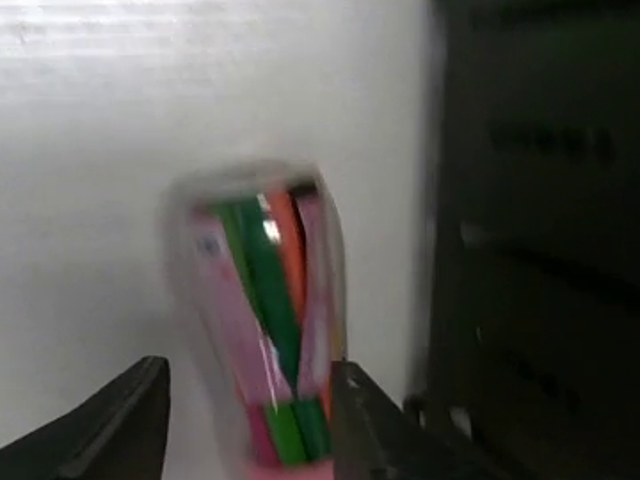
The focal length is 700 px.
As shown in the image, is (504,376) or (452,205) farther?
(452,205)

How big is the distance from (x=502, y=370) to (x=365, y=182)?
0.082 metres

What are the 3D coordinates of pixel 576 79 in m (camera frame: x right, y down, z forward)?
(0.060, -0.037, 0.172)

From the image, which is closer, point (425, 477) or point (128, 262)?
point (425, 477)

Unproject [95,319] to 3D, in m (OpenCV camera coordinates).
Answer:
(-0.076, 0.027, 0.231)

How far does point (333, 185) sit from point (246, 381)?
7.7cm

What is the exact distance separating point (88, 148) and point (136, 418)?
0.396 feet

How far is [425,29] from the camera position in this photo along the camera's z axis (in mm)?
246

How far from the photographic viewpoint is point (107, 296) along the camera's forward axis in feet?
0.756

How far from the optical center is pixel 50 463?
0.282 ft

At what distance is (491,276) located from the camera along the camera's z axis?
211 mm

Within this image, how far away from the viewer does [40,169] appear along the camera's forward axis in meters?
0.216

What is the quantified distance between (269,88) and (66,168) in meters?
0.071

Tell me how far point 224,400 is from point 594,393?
13.2cm

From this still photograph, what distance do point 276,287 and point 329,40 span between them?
8.8 centimetres

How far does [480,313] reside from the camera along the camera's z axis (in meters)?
0.219

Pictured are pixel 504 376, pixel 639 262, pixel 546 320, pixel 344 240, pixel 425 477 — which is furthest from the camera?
pixel 344 240

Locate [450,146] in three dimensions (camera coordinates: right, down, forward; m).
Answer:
(0.041, -0.029, 0.230)

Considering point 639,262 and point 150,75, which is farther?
point 150,75

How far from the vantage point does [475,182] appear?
216 millimetres

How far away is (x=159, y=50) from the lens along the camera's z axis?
0.220 m

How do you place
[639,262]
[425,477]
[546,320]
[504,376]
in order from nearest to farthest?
[425,477]
[639,262]
[546,320]
[504,376]

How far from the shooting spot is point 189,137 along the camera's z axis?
229 mm
